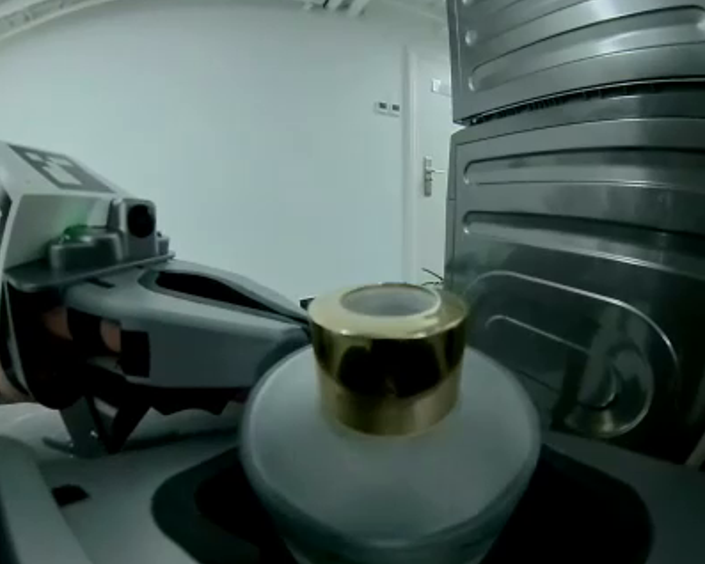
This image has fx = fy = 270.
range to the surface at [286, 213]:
1.75 meters
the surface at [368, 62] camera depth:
1.64 meters
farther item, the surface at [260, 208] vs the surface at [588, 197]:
the surface at [260, 208]
